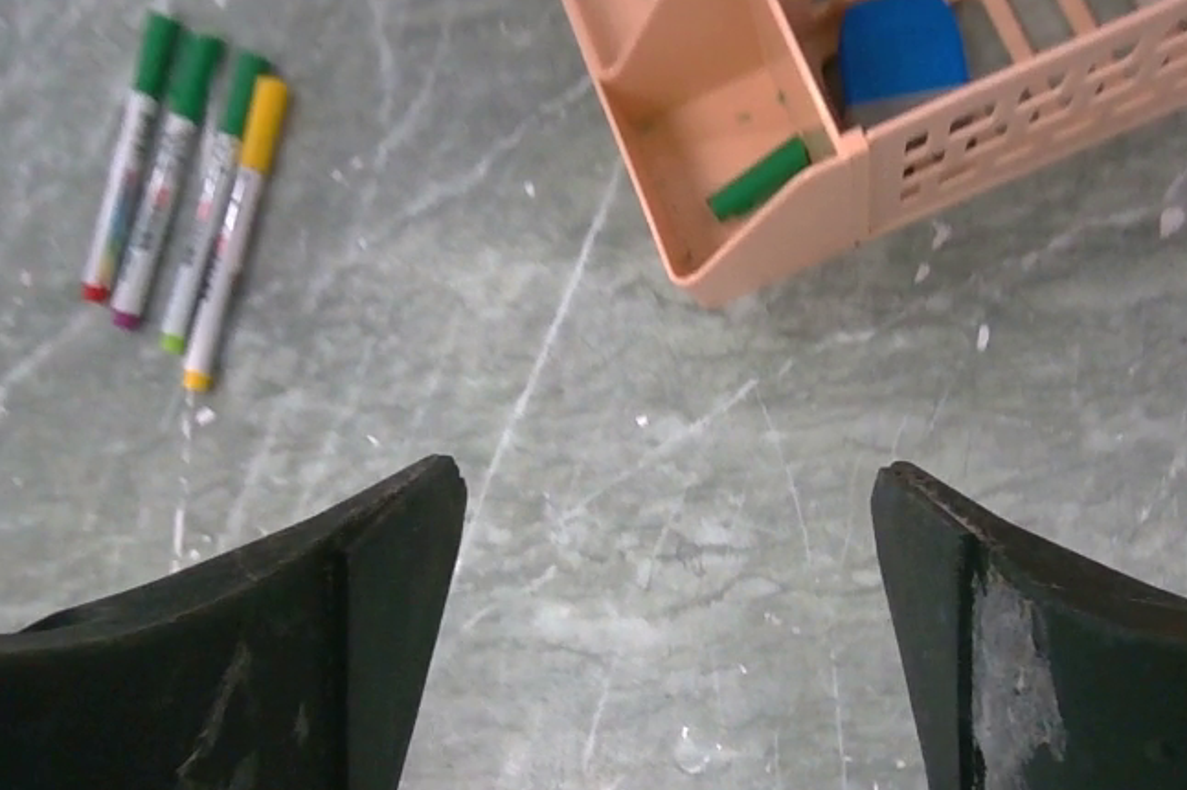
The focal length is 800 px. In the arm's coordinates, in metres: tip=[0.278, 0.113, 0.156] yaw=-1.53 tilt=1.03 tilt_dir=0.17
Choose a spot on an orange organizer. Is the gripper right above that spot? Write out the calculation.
Orange organizer: at (787, 247)
Where the gripper would land: (773, 487)
Gap right in the image ≈ 0.011 m
Gap up in the image ≈ 0.080 m
Image right, in the arm's axes = (cos(yaw), sin(yaw)) = (cos(-1.53), sin(-1.53)) = (0.041, -0.999)
Image up, in the arm's axes = (-sin(yaw), cos(yaw)) = (0.999, 0.041)
Move = gap right × image right + gap up × image up = 0.011 × (0.041, -0.999) + 0.080 × (0.999, 0.041) = (0.080, -0.008) m
New position = tip + move = (0.278, 0.113) + (0.080, -0.008) = (0.358, 0.105) m
Distance to move = √(0.080² + (-0.008)²) = 0.080 m
Lined up (within 0.02 m)? 0.080 ≥ 0.02, so no
